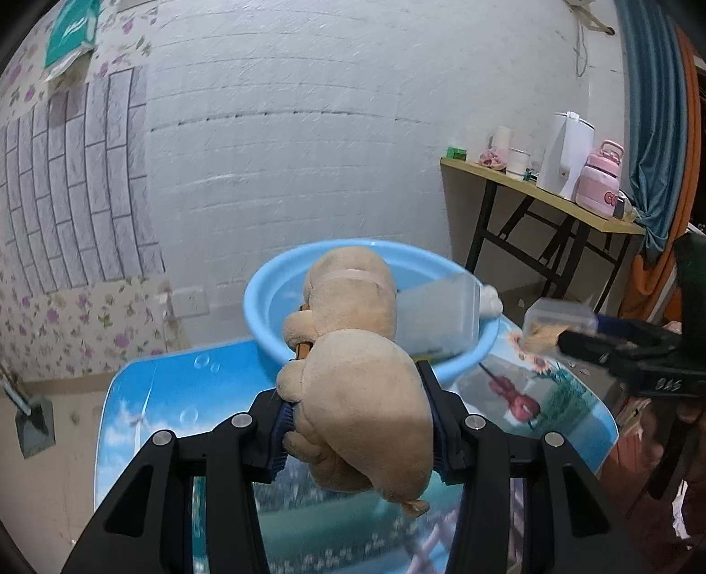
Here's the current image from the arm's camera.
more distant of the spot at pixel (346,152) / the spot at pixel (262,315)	the spot at pixel (346,152)
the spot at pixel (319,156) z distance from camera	69.8 centimeters
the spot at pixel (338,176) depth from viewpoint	75.0 centimeters
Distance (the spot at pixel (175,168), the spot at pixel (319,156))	38.7 centimeters
